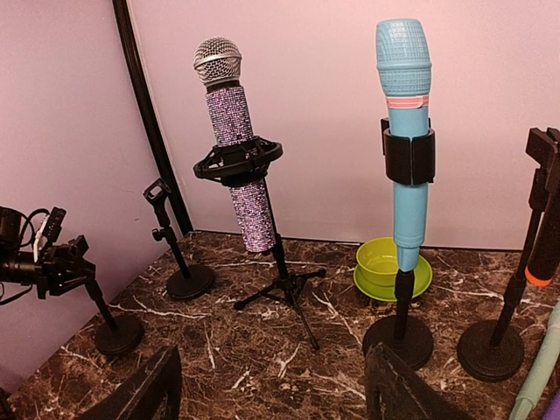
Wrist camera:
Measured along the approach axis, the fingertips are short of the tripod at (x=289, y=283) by 321 millimetres.
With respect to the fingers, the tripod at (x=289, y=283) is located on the right.
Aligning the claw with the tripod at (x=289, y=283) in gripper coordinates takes 27 millimetres to the right and 228 millimetres down.
